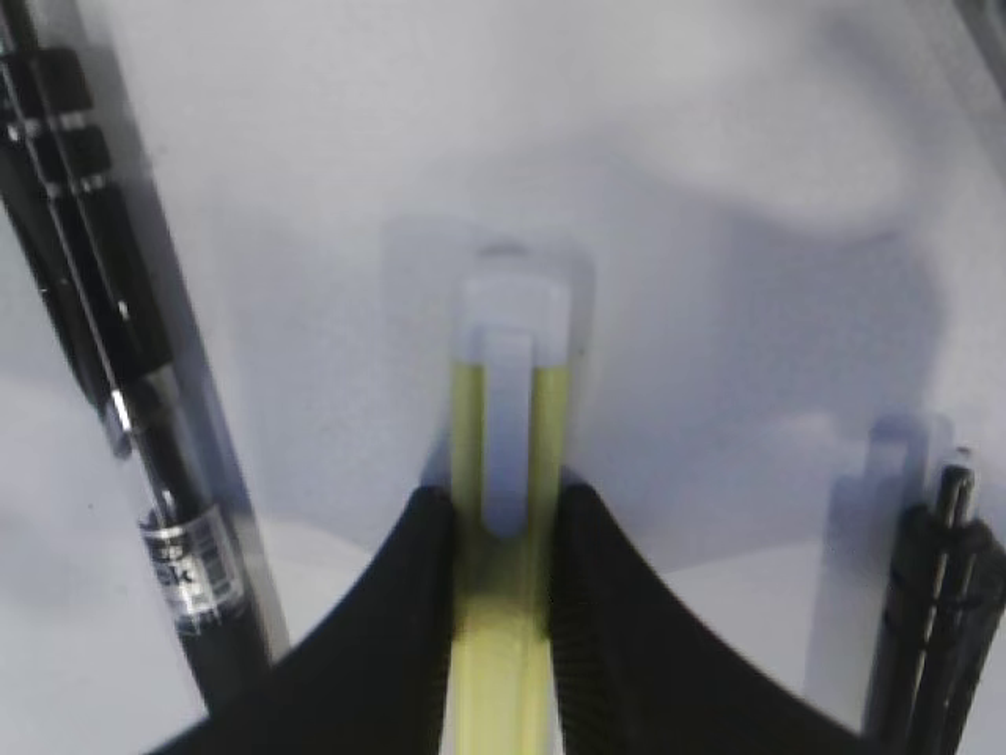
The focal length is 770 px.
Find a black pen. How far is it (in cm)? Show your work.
Position in the image: (65, 203)
Opposite edges: (72, 366), (166, 336)
Span in pixels = √((166 - 72)² + (366 - 336)²) = 99 px
Physical span ≈ 1.3 cm
Distance = focal length × physical span / span in pixels = 770 × 1.3 / 99 = 10.1 cm
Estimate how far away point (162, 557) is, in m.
0.12
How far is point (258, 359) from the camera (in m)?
0.11
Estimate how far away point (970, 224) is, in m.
0.10
